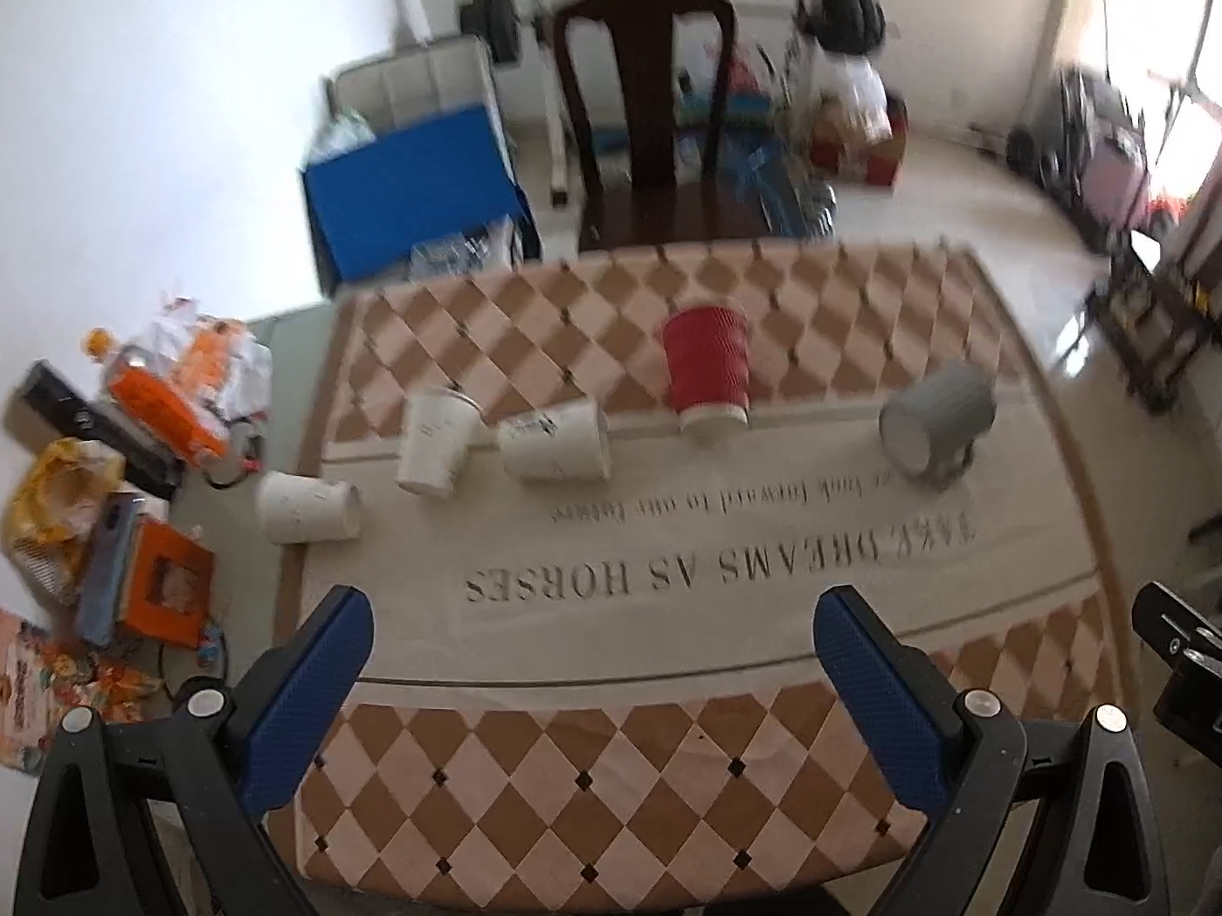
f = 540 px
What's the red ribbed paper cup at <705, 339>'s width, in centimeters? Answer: Around 7 centimeters.
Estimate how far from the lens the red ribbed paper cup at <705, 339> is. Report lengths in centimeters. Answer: Around 48 centimeters.
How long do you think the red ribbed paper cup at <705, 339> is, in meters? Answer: Around 0.12 meters.
